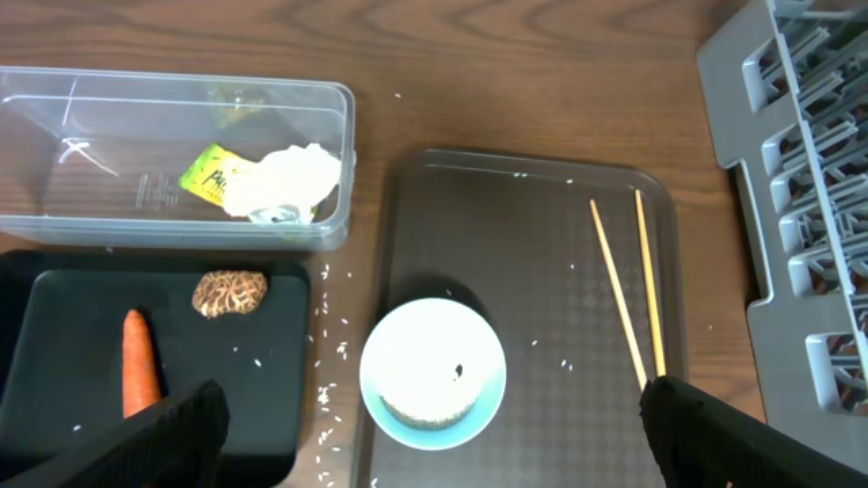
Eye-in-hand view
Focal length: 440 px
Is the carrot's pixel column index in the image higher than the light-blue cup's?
No.

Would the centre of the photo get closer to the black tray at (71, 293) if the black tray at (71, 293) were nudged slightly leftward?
No.

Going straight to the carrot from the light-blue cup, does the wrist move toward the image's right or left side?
Left.

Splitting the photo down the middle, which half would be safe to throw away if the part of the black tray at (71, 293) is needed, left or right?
Right.

